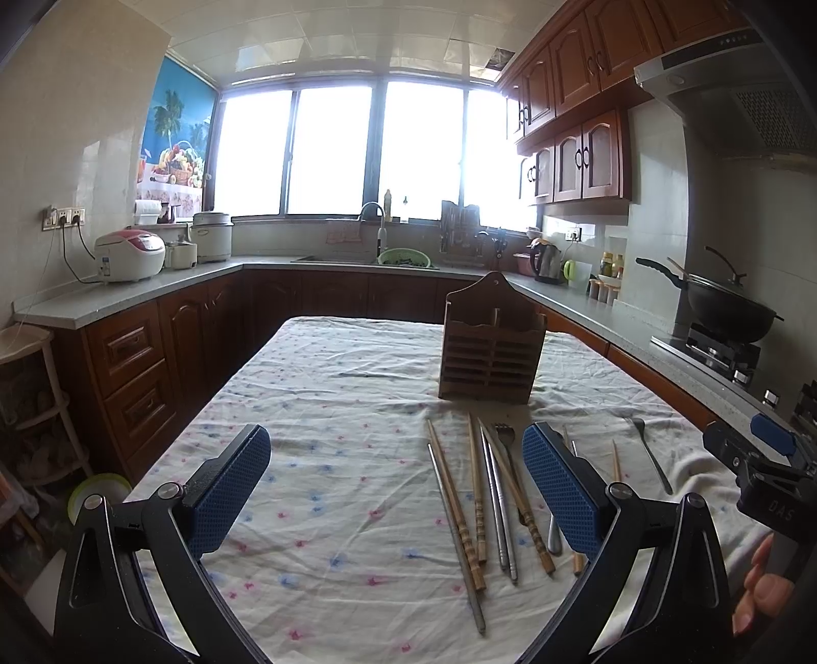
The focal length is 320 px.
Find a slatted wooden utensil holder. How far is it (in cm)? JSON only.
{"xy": [495, 328], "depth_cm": 41.6}
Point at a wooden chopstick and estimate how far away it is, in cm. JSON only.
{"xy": [449, 487], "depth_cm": 27.6}
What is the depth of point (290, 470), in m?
0.283
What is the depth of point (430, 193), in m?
2.156
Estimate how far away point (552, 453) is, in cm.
8.5
